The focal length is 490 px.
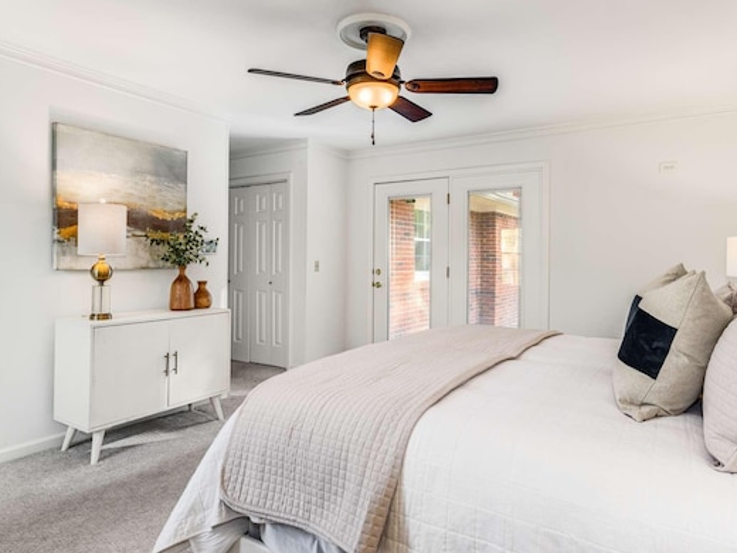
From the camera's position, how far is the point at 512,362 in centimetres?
211

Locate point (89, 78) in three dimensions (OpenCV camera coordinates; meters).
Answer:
(-1.72, -1.23, 3.07)

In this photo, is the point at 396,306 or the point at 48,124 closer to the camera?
the point at 48,124

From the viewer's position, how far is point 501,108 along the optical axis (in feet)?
12.0

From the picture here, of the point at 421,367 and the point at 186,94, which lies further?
the point at 186,94

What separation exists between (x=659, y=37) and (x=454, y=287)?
268 cm

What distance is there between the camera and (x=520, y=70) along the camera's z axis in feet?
9.52

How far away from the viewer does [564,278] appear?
160 inches

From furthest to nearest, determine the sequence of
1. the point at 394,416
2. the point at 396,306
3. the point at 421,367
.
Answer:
the point at 396,306
the point at 421,367
the point at 394,416

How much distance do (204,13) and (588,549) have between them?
252cm

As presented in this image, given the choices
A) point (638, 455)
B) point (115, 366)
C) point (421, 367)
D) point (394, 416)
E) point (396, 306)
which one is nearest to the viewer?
point (638, 455)

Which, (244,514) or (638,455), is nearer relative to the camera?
(638,455)

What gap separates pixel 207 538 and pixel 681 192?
3.74m

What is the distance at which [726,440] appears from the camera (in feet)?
3.56

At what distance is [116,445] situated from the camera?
9.89 feet

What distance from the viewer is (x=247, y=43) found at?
261 cm

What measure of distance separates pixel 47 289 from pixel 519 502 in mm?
2895

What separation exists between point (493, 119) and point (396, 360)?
268 centimetres

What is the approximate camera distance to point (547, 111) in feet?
12.1

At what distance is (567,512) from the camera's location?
110 cm

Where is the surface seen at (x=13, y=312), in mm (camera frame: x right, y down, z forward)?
(-1966, 197, 2811)

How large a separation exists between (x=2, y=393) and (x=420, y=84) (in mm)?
2791

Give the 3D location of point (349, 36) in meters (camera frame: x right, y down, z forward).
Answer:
(-0.09, -1.19, 2.40)
